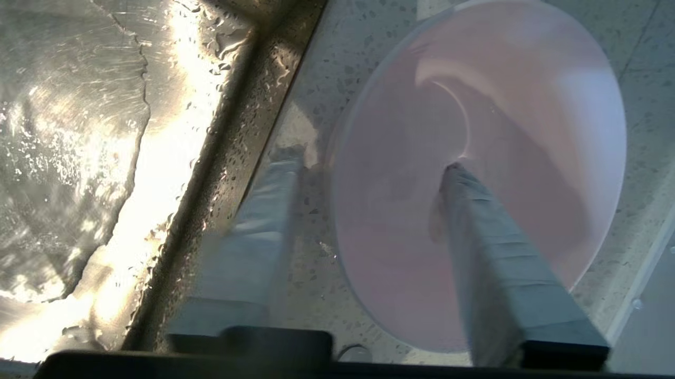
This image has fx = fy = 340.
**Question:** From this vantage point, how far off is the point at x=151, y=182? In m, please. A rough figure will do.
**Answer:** 0.32 m

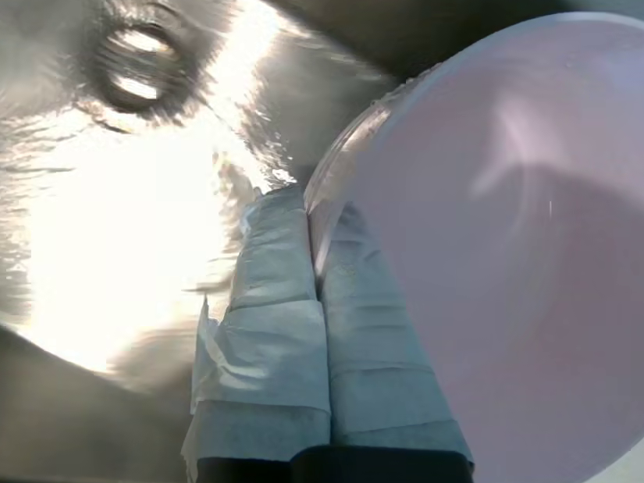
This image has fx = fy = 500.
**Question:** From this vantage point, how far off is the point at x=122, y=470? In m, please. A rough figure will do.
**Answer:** 0.38 m

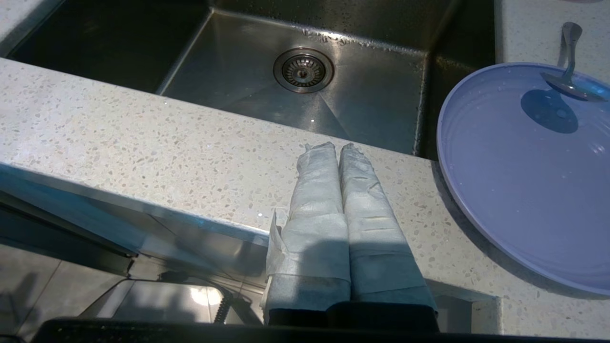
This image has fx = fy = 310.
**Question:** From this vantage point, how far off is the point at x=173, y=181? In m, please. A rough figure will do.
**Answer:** 0.24 m

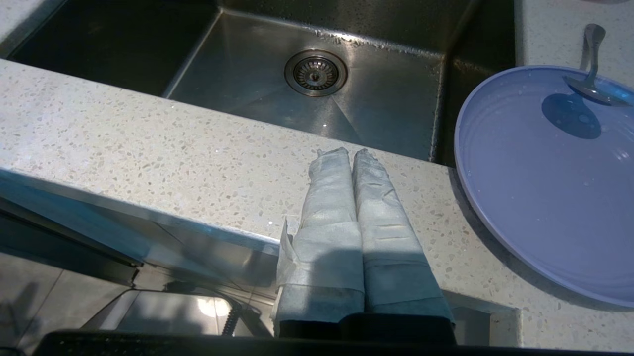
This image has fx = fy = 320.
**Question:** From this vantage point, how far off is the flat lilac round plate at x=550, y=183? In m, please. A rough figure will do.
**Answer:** 0.25 m

